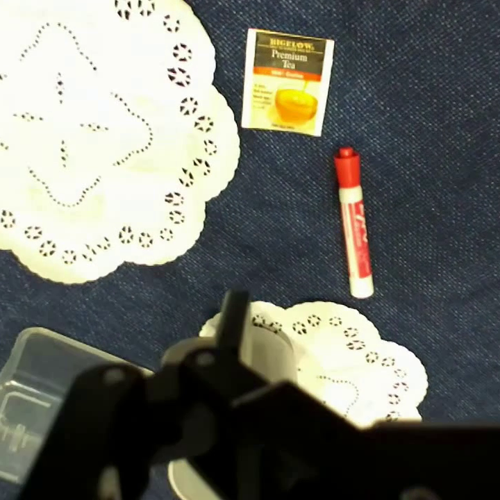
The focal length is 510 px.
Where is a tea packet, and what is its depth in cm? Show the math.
Position in the image: (287, 82)
Edges: (280, 131), (291, 35)
Apparent size = sqrt((291 - 280)^2 + (131 - 35)^2) = 97 px
True size ≈ 6.2 cm
Depth = focal length * true size / apparent size = 510 * 6.2 / 97 = 32.6 cm
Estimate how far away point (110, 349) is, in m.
0.447
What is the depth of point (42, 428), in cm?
41.0
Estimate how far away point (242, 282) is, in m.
0.418
